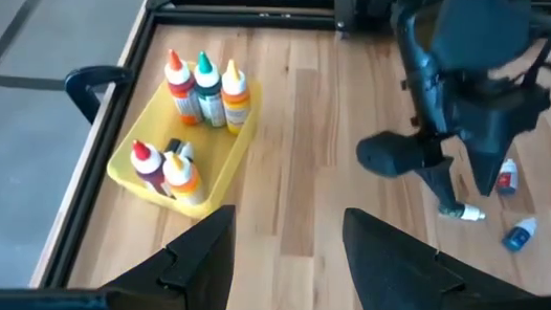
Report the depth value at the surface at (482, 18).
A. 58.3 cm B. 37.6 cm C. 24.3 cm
C
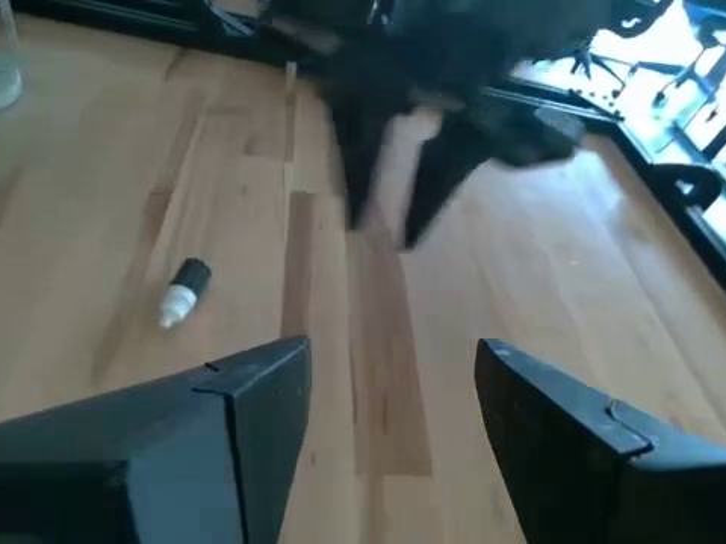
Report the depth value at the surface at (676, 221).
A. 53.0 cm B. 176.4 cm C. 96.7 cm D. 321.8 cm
A
